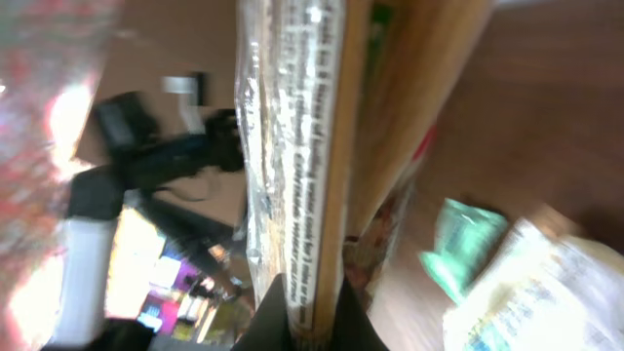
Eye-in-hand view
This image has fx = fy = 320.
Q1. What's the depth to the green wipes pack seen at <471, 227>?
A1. 44.5 cm.

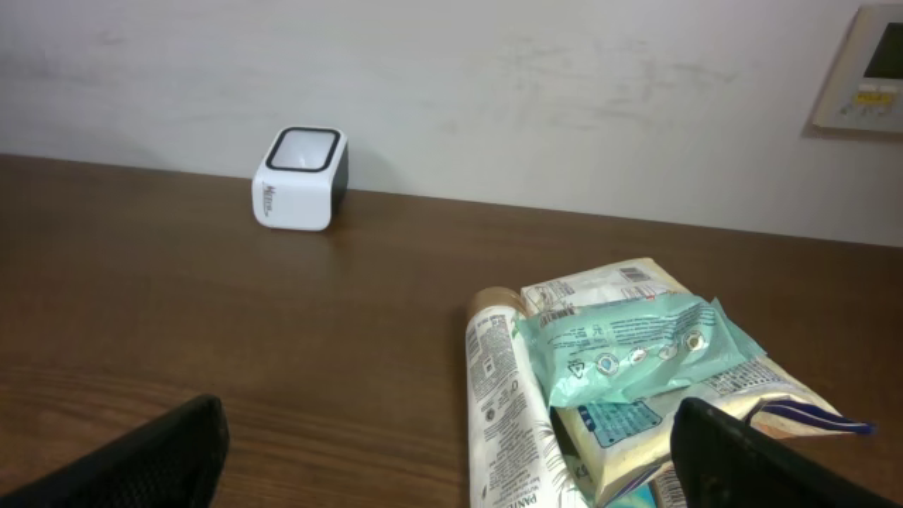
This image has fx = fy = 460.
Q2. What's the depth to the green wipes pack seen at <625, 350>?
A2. 25.9 cm.

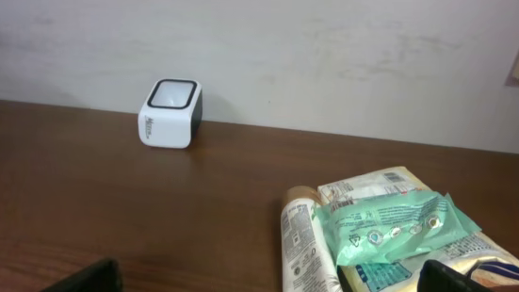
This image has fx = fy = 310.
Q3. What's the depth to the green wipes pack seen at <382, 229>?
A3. 25.9 cm.

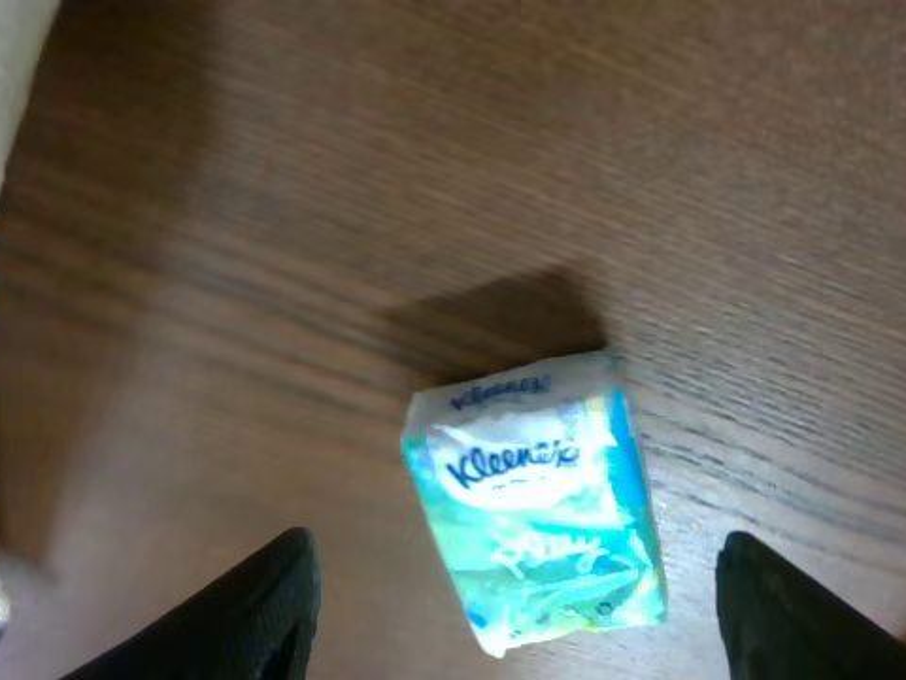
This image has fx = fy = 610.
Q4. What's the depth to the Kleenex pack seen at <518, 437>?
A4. 12.9 cm.

